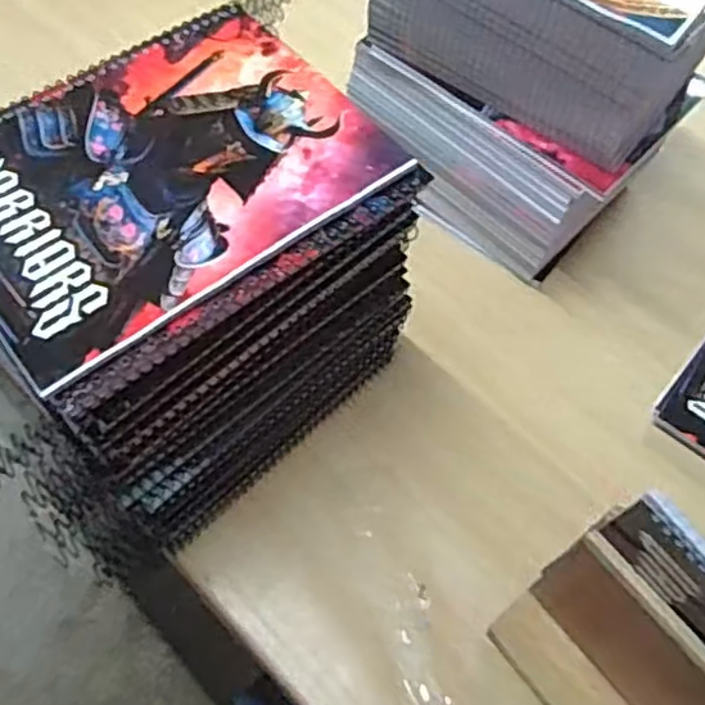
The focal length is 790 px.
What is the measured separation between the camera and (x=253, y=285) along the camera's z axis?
1.108 feet

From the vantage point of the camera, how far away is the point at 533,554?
50.4cm

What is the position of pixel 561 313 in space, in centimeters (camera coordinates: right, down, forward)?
(15.6, -3.0, 59.6)

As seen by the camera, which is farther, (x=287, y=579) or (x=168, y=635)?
(x=168, y=635)

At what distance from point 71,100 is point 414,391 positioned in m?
0.29

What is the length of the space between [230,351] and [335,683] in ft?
0.70

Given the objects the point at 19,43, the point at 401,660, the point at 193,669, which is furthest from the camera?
the point at 193,669

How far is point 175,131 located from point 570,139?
0.27 metres

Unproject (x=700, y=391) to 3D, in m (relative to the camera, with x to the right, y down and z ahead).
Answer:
(0.240, 0.025, 0.558)

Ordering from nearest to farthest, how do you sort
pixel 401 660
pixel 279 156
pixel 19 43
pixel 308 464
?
pixel 279 156
pixel 401 660
pixel 308 464
pixel 19 43

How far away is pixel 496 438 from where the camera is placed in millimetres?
546

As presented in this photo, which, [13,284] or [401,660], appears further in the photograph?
[401,660]

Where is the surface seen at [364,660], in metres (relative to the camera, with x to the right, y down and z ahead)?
(0.006, 0.174, 0.470)

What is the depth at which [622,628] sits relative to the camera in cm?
41.2

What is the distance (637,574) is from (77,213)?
1.004 feet

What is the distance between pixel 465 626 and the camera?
1.572 ft

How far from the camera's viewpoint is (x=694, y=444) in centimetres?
54.0

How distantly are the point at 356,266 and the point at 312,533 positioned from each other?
18.4 centimetres

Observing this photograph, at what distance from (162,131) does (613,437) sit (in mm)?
358

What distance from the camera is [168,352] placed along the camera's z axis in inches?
12.92

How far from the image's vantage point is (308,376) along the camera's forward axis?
0.46 meters

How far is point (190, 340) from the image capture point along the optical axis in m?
0.33

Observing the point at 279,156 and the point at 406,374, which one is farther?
the point at 406,374
